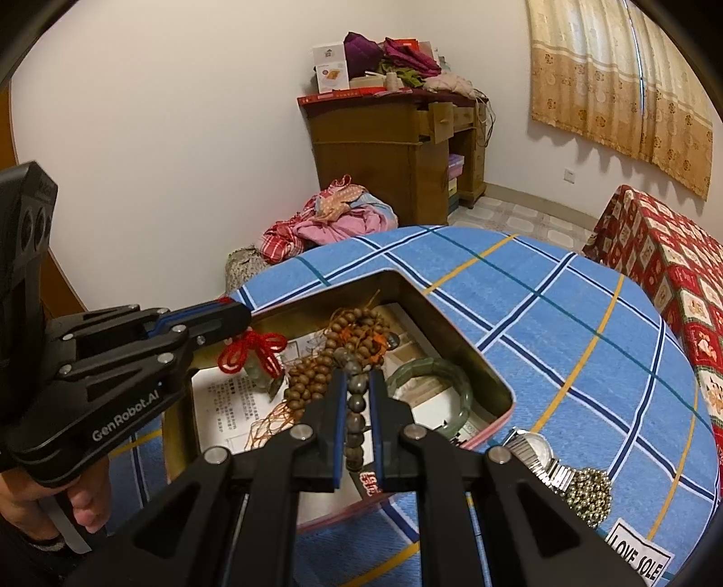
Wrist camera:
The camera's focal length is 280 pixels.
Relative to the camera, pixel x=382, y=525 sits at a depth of 124 mm.
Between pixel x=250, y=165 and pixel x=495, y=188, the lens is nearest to pixel x=250, y=165.
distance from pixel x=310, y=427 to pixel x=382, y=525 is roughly 105 mm
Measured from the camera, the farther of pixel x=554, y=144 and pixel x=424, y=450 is pixel x=554, y=144.
